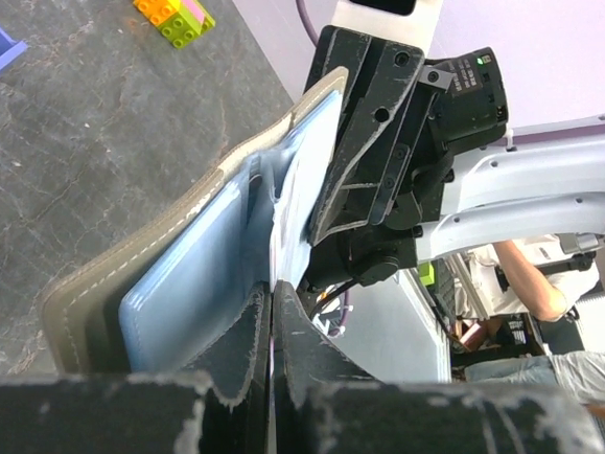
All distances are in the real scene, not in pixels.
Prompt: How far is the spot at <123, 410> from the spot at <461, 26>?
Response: 28 inches

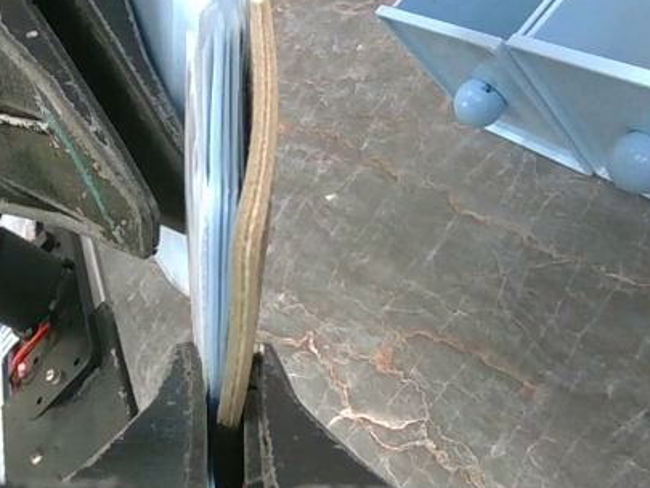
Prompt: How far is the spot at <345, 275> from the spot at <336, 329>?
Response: 1 inch

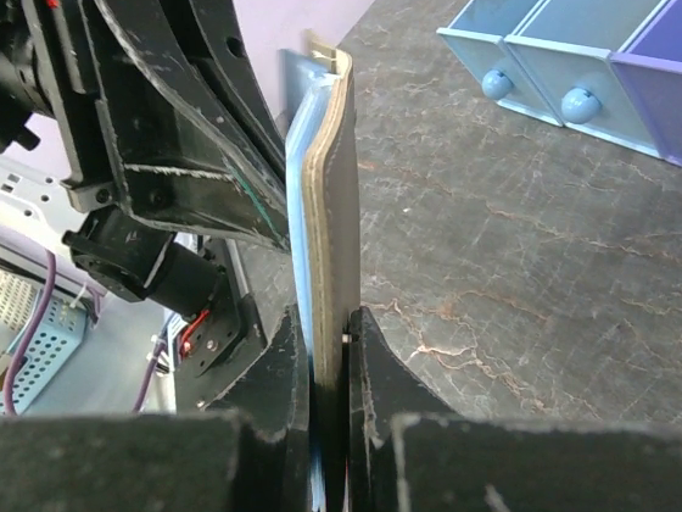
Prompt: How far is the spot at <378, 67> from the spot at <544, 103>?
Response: 11 inches

